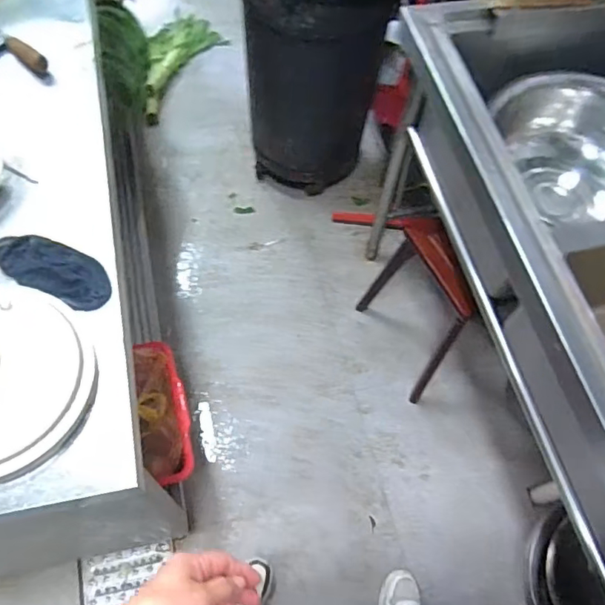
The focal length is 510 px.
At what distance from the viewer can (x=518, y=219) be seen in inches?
35.55

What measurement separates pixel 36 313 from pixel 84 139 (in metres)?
0.471

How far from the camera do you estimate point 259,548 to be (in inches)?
51.83

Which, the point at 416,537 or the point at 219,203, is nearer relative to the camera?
the point at 416,537

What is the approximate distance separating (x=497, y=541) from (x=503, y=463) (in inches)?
9.62

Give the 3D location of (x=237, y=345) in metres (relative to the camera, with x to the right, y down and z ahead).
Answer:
(-0.212, 0.149, 1.664)

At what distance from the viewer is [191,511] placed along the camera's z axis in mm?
1328

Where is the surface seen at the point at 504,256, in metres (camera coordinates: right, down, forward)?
(0.365, -0.075, 0.961)

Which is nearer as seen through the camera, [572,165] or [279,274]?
[572,165]

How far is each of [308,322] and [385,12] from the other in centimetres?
89.5

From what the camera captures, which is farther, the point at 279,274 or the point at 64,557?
the point at 279,274

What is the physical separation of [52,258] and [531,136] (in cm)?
104.1

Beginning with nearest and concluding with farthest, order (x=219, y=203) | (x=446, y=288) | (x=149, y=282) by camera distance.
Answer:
(x=446, y=288)
(x=149, y=282)
(x=219, y=203)

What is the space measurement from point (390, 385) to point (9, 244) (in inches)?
44.70

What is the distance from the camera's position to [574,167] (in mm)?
1344

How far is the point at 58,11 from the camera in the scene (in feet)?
3.688

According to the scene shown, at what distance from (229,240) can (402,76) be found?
76.2 centimetres

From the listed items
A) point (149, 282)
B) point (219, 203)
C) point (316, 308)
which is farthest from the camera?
point (219, 203)

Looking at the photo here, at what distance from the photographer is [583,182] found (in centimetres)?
133.6

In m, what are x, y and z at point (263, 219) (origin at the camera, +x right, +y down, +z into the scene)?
(-0.143, -0.285, 1.926)

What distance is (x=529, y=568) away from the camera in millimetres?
1188

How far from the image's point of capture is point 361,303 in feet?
5.728

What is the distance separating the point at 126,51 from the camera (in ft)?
5.225
